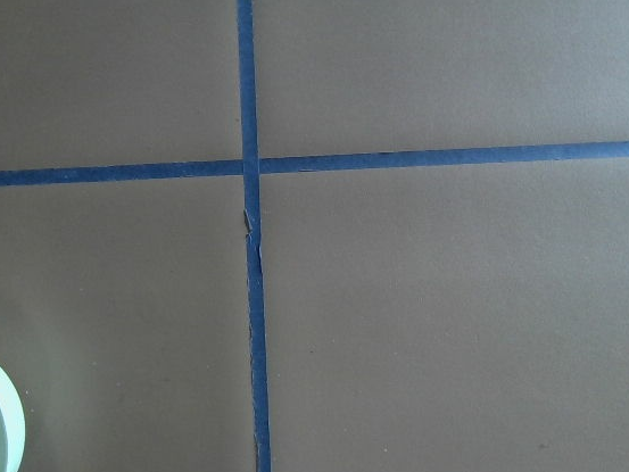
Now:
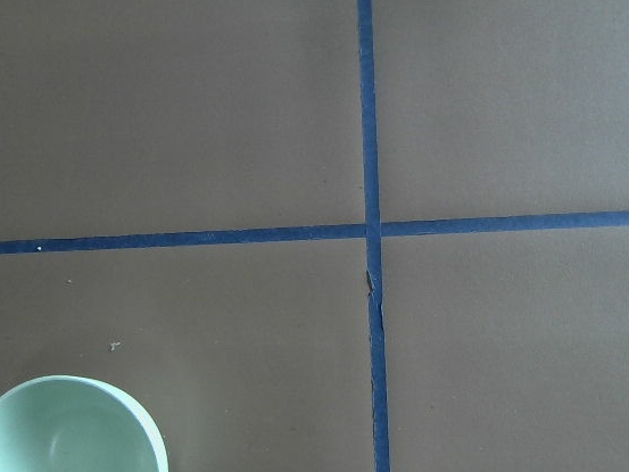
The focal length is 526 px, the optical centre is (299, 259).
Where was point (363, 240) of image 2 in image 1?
[240, 178]
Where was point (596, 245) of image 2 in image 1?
[479, 182]
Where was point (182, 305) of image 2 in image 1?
[42, 250]
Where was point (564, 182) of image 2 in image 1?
[448, 116]
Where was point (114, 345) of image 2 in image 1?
out of view
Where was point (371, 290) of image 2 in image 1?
[249, 231]
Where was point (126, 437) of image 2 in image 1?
out of view
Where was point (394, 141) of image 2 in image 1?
[272, 69]
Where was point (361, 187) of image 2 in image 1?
[237, 119]
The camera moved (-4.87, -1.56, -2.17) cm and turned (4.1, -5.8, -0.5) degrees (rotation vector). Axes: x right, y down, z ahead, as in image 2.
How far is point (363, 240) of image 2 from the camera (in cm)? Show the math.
In image 1: (240, 178)
Lens distortion: small
Corrected for the turn = (240, 178) rotated by (-4.1, 5.8, 0.5) degrees = (294, 216)
Disparity in x = 294 - 363 = -69 px
Pixels from centre = 294 - 299 = -5 px
Depth = (focal length * move right - pixels from centre * move ahead) / disparity = (526 * (-4.87) - (-5) * (-2.17)) / (-69) = (-2561.62 - 10.85) / (-69) = -2572.47 / (-69) = 37.3 cm
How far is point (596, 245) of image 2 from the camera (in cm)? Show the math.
In image 1: (479, 182)
Lens distortion: small
Corrected for the turn = (479, 182) rotated by (-4.1, 5.8, 0.5) degrees = (540, 220)
Disparity in x = 540 - 596 = -56 px
Pixels from centre = 540 - 299 = 241 px
Depth = (focal length * move right - pixels from centre * move ahead) / disparity = (526 * (-4.87) - 241 * (-2.17)) / (-56) = (-2561.62 - (-522.97)) / (-56) = -2038.65 / (-56) = 36.4 cm
